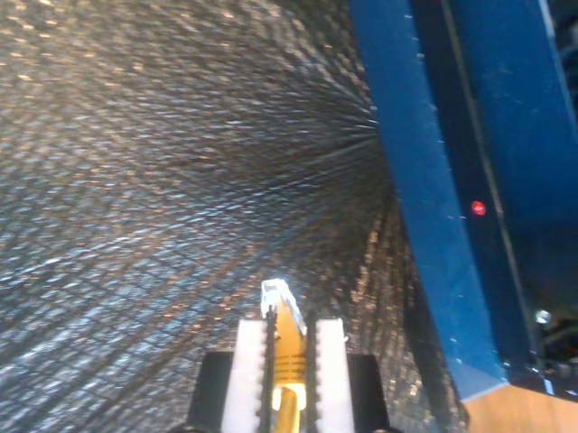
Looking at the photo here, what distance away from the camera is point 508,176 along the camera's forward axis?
0.408 meters

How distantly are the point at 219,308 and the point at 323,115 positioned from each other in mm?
149

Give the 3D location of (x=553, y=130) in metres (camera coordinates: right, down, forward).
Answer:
(0.165, -0.054, 0.356)

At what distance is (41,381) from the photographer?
0.307 meters

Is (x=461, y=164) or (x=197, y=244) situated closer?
(x=197, y=244)

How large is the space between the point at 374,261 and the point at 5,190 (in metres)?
0.232

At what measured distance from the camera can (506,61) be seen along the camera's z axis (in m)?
0.380

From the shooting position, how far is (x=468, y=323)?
1.464ft

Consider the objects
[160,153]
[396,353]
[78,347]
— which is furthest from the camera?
[396,353]

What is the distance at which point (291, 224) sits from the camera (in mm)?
364

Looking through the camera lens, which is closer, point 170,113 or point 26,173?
point 26,173

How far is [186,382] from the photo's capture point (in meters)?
0.330

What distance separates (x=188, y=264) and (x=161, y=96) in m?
0.106

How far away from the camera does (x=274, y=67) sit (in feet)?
1.215

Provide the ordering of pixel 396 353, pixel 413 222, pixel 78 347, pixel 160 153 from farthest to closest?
pixel 413 222 > pixel 396 353 > pixel 160 153 > pixel 78 347

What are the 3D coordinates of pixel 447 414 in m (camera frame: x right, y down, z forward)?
(0.105, 0.139, 0.384)

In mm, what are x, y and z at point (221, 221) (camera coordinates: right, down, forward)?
(-47, 4, 349)

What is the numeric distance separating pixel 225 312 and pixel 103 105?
0.478 feet

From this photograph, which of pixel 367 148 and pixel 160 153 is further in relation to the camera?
pixel 367 148

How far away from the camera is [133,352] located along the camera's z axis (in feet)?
1.061

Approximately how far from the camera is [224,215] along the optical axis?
0.349 metres

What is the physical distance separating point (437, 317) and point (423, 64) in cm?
20.7

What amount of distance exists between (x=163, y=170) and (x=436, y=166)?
227 mm
